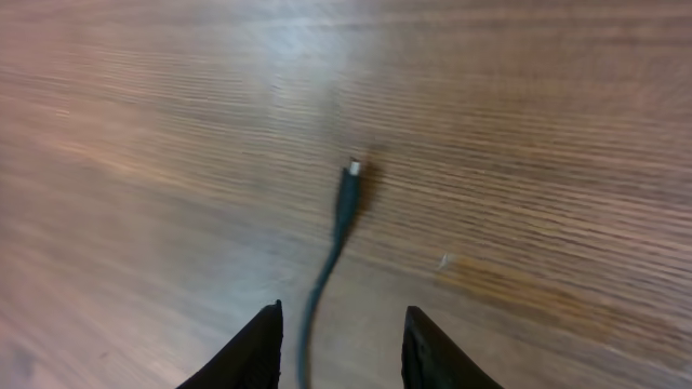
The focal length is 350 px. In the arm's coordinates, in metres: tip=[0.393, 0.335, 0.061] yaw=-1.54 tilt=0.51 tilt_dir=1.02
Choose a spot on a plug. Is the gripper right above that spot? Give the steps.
Plug: pixel (348, 193)
Going straight down, the gripper lands at: (410, 248)
Offset right in the image ≈ -0.030 m
Offset up in the image ≈ 0.023 m
Image right, in the arm's axes = (cos(yaw), sin(yaw)) = (cos(-1.54), sin(-1.54)) = (0.031, -1.000)
Image up, in the arm's axes = (-sin(yaw), cos(yaw)) = (1.000, 0.031)
Move = offset right × image right + offset up × image up = -0.030 × (0.031, -1.000) + 0.023 × (1.000, 0.031) = (0.022, 0.031) m
Target = tip + move = (0.393, 0.335) + (0.022, 0.031) = (0.415, 0.366) m
Distance to move = √(0.022² + 0.031²) = 0.038 m
Lined up (within 0.02 m)? 0.038 ≥ 0.02, so no
